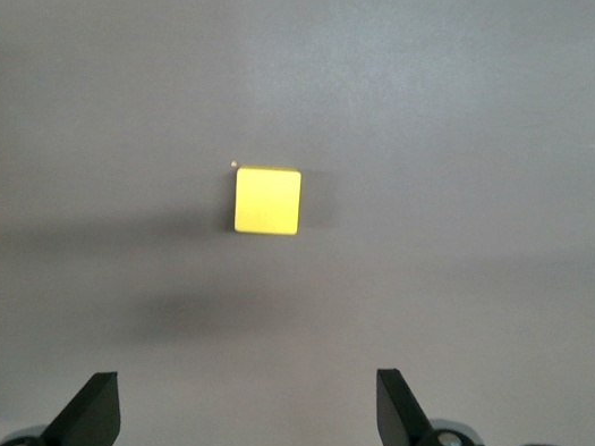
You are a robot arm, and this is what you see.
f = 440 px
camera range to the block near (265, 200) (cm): 32
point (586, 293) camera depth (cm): 41
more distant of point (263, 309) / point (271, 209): point (263, 309)
